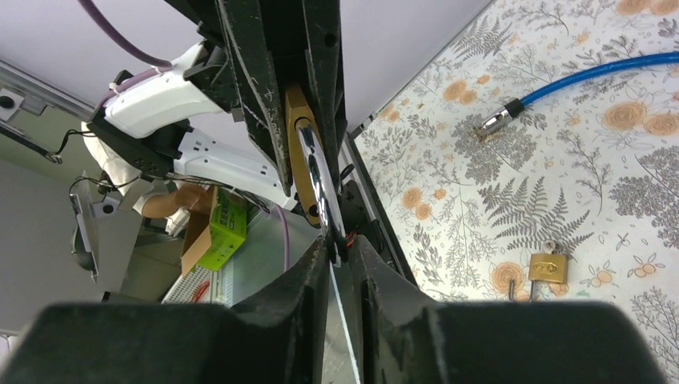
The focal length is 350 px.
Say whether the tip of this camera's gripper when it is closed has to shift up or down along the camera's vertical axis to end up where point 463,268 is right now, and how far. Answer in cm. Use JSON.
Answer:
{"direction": "down", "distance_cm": 8.1}

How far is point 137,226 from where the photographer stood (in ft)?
8.447

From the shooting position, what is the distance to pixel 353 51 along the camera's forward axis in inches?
30.21

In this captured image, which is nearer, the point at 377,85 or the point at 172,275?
the point at 377,85

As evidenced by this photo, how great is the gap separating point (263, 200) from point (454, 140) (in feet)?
1.802

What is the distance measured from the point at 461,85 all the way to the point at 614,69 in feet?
0.777

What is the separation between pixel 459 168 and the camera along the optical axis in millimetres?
550

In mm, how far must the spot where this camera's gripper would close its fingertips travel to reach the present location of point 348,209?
491

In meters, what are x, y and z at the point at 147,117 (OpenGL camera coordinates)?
(-0.239, 0.097, -0.421)

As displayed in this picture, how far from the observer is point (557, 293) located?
37.8 centimetres

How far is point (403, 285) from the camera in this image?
88mm

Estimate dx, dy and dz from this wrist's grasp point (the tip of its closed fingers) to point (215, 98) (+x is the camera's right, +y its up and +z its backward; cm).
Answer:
(-12.9, 11.9, -20.4)

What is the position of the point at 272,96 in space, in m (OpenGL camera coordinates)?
(-0.037, 0.053, -0.184)

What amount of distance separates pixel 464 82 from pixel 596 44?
20.2cm

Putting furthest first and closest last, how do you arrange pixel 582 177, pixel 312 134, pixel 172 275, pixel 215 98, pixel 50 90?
pixel 172 275 → pixel 50 90 → pixel 582 177 → pixel 215 98 → pixel 312 134

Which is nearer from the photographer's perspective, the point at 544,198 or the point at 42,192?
the point at 544,198

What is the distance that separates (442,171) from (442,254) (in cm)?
14.4

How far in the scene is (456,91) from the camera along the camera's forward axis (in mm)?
634

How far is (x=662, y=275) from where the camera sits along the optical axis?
323 mm

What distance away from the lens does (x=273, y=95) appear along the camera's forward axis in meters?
0.184

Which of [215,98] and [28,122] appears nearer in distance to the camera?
[215,98]

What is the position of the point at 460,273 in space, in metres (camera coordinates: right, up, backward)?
(0.161, -0.105, -0.471)

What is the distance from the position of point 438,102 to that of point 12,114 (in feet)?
2.664

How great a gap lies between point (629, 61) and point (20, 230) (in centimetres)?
262.8

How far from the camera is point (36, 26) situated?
1.997 feet

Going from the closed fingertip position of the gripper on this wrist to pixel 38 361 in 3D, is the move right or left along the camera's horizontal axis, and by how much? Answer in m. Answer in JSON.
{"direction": "left", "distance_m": 0.027}

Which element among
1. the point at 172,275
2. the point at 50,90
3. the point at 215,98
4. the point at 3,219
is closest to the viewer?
the point at 215,98
